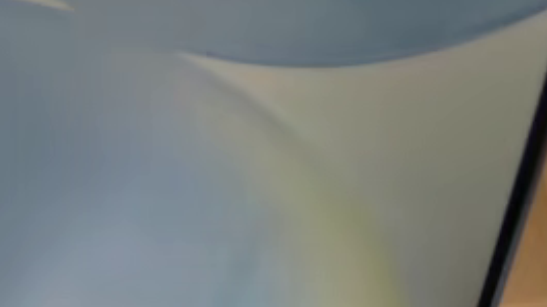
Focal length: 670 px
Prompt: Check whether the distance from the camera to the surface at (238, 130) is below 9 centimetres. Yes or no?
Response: yes

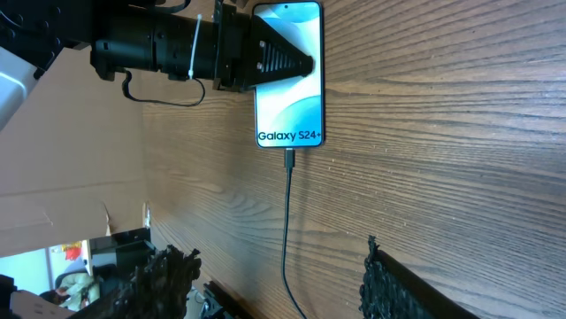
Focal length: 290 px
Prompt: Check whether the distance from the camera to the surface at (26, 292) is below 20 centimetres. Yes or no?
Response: no

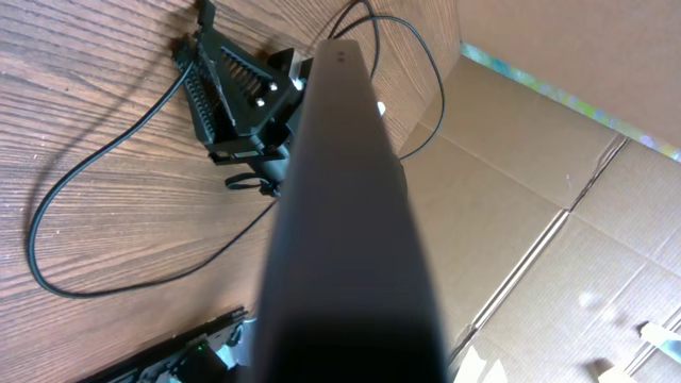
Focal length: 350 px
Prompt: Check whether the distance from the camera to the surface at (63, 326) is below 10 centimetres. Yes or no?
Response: no

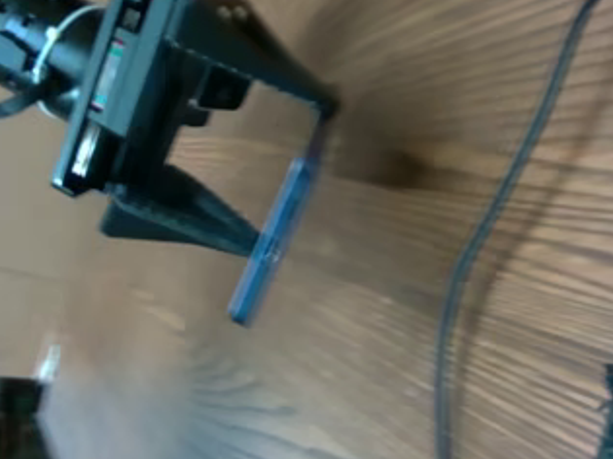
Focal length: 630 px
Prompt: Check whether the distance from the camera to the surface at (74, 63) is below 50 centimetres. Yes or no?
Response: yes

